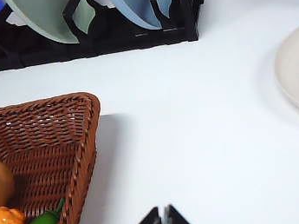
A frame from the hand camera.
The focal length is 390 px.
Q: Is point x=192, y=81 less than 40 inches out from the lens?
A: Yes.
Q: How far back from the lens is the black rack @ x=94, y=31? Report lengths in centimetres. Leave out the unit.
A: 65.7
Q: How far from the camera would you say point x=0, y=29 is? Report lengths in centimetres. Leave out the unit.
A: 71.7
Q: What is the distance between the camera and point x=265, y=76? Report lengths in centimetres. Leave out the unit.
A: 49.5
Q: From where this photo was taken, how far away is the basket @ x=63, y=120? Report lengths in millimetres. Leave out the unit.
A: 479
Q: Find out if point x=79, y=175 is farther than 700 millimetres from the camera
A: No.
